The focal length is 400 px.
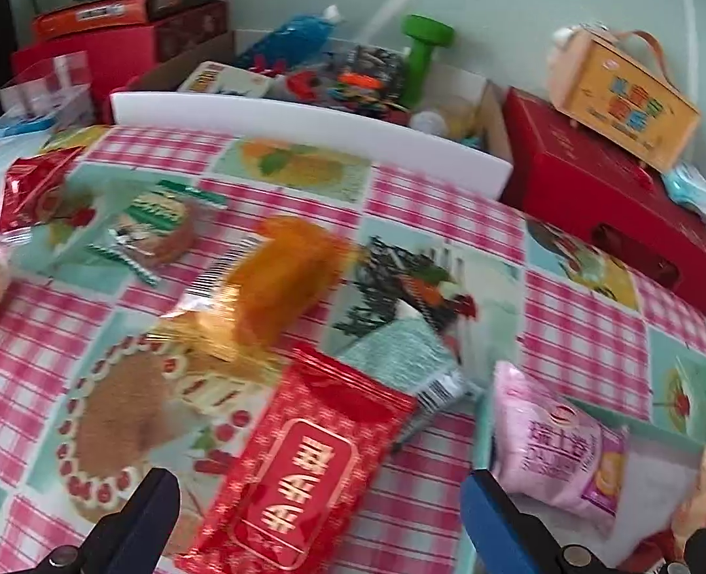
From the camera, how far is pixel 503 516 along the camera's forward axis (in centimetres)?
8.2

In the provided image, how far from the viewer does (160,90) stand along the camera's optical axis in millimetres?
425

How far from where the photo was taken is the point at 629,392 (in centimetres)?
24.1

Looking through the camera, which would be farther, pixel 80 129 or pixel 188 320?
pixel 80 129

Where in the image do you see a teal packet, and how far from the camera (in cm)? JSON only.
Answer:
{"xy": [407, 362], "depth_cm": 19.4}

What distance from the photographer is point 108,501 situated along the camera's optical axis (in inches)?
5.57

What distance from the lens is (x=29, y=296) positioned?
0.21 meters

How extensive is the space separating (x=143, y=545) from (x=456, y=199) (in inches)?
12.15

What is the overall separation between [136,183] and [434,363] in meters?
0.26

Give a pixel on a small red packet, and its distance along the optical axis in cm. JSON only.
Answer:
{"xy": [31, 185], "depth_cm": 20.8}

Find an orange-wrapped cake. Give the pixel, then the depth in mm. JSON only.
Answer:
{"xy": [264, 293], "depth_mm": 184}

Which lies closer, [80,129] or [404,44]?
[80,129]

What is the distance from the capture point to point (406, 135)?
33.9 cm

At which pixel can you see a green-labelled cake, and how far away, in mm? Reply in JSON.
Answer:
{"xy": [156, 228], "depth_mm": 229}

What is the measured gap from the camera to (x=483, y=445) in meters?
0.17

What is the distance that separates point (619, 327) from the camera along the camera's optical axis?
0.27 metres

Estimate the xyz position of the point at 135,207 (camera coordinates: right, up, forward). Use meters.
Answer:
(-0.142, 0.059, 0.238)

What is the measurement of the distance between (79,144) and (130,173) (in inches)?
3.61

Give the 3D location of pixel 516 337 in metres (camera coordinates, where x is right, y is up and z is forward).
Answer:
(0.108, -0.029, 0.249)

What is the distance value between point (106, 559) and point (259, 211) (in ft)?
0.80

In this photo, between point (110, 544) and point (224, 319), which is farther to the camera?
point (224, 319)
